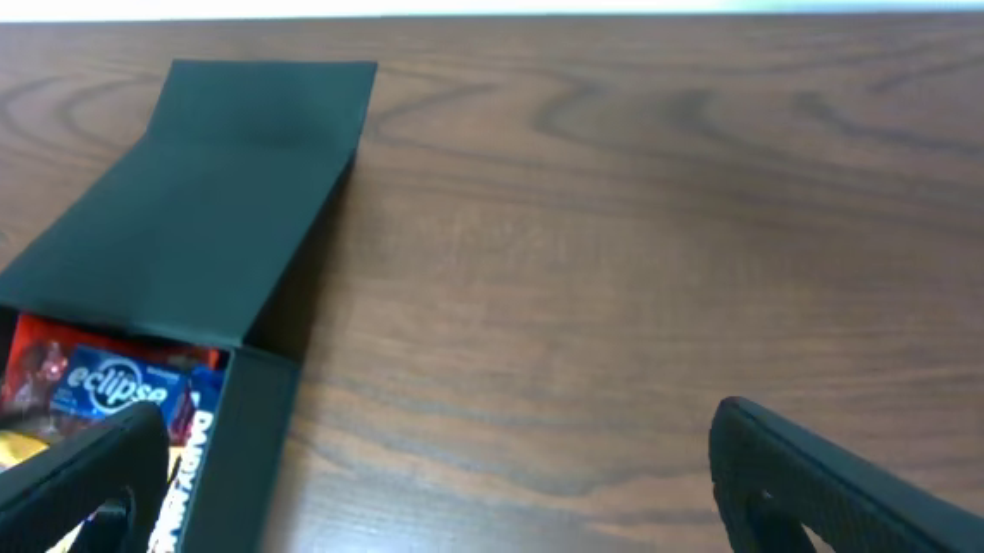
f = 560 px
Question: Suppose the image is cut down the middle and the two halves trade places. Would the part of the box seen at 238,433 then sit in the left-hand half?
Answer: no

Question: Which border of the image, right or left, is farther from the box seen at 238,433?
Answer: right

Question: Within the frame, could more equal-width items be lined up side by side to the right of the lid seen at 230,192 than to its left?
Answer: yes

